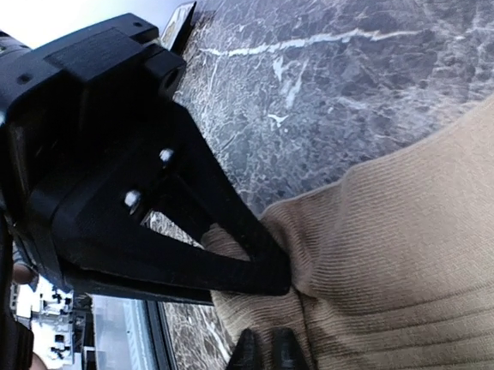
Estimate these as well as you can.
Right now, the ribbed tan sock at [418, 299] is 5.3 cm from the gripper tips.
